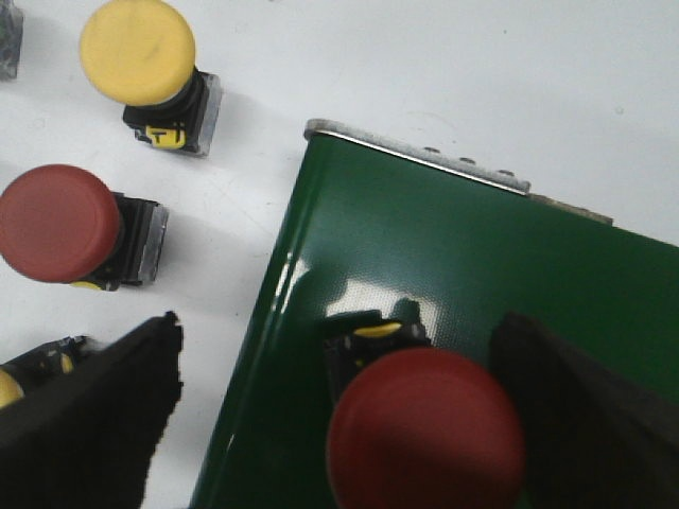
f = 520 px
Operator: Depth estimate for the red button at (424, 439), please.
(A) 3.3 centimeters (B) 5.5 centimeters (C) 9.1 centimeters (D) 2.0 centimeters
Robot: (C) 9.1 centimeters
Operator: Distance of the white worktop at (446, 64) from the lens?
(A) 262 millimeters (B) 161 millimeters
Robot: (A) 262 millimeters
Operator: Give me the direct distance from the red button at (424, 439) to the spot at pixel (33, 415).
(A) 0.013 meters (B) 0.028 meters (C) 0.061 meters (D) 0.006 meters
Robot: (C) 0.061 meters
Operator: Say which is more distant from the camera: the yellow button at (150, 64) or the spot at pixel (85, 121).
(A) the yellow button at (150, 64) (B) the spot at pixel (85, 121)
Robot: (B) the spot at pixel (85, 121)
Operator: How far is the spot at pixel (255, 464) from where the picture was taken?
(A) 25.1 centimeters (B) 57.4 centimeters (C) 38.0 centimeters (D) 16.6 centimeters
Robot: (D) 16.6 centimeters
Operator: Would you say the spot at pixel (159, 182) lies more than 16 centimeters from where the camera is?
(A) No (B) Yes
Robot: (B) Yes
